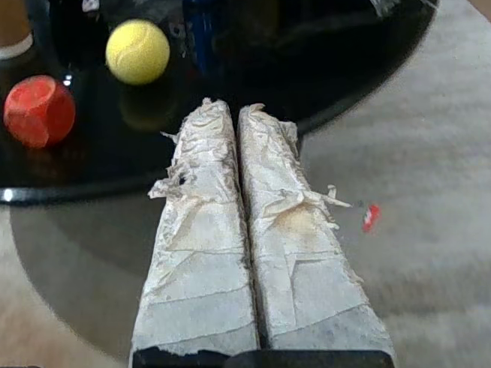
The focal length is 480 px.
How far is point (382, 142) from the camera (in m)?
1.02
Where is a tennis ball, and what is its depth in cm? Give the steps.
Position in the image: (138, 47)
Opposite edges: (137, 19), (137, 85)
Apparent size = 85 − 19 = 66 px
True size ≈ 6.8 cm
Distance = focal length × true size ÷ apparent size = 480 × 6.8 ÷ 66 = 49.5 cm
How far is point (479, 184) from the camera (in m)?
0.91
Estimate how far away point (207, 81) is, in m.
0.53
